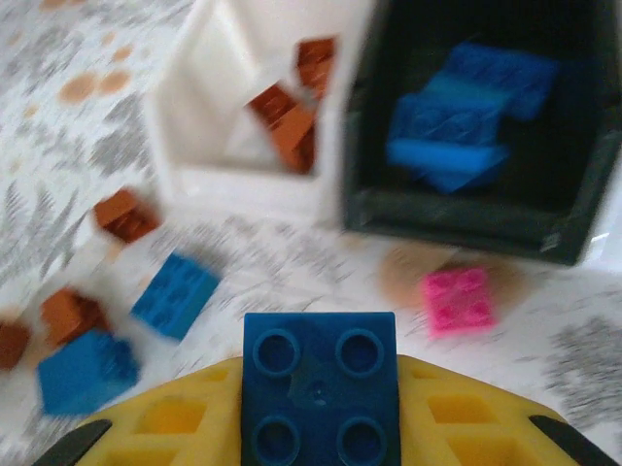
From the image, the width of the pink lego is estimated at three centimetres.
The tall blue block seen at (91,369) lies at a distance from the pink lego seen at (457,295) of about twenty centimetres.
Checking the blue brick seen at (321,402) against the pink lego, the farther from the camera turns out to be the pink lego.
